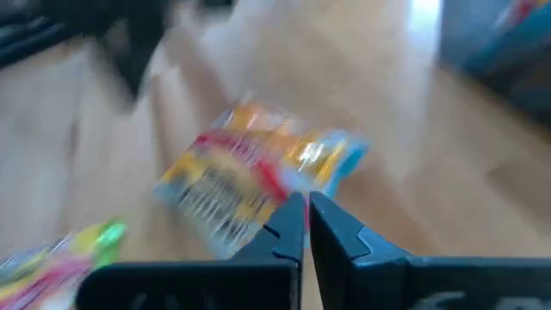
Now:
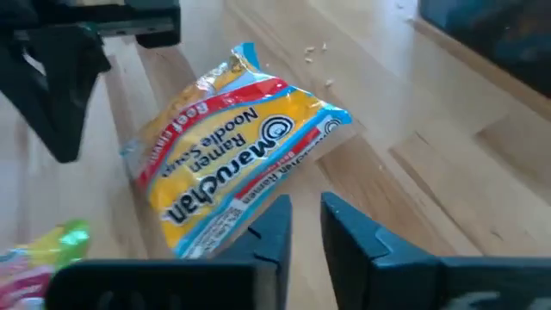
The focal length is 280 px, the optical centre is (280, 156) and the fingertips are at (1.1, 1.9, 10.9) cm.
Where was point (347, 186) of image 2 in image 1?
[361, 211]
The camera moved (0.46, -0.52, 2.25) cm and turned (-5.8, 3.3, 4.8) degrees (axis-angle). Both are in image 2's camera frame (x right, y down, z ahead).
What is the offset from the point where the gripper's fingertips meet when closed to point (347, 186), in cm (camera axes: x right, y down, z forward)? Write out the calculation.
Same point in image 1: (361, 211)
Lens distortion: small
With the camera's turn undone = (361, 211) rotated by (5.8, -3.3, -4.8) degrees = (346, 175)
Shift in y = 175 − 186 = -11 px
Pixels from centre = 175 − 156 = 19 px
Depth = (focal length × move down − pixels from centre × move ahead) ÷ shift = (280 × (-0.52) − 19 × 2.25) ÷ (-11) = (-145.6 − 42.75) ÷ (-11) = -188.35 ÷ (-11) = 17.1 cm
Right of the camera = (x − centre x) × depth ÷ focal length = (347 − 280) × 17.1 ÷ 280 = 4.1 cm
Down from the camera = (y − centre y) × depth ÷ focal length = (186 − 156) × 17.1 ÷ 280 = 1.8 cm
Offset = (right, down, depth) − fingertips = (4.1, 1.8, 17.1) − (1.1, 1.9, 10.9) = (3.0, -0.1, 6.2) cm
Between the fingers? no
